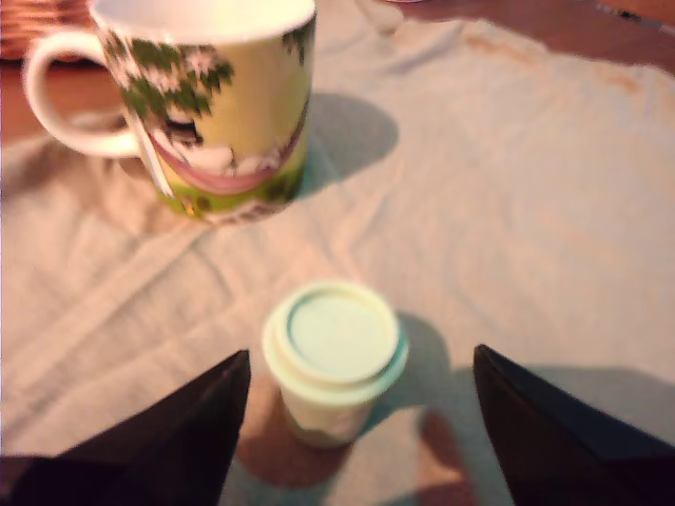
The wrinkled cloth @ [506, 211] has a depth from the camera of 225 mm.
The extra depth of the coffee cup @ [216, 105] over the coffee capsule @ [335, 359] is 55 mm.
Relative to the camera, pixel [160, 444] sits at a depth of 82 mm.
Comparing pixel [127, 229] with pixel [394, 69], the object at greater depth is pixel [394, 69].
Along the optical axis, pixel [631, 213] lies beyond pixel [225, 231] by 32 mm.
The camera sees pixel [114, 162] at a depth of 223 mm.
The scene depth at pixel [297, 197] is 220 mm.
